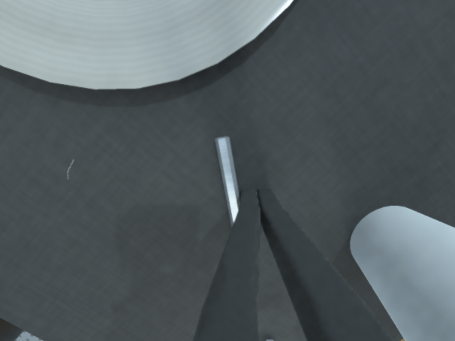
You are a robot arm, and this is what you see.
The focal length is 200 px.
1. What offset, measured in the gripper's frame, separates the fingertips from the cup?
right: 2.7 inches, down: 0.6 inches, back: 1.9 inches
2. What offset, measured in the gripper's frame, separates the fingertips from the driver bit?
left: 0.7 inches, up: 0.7 inches, back: 0.2 inches
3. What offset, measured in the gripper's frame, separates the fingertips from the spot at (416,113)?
right: 3.7 inches, up: 2.1 inches, forward: 0.2 inches
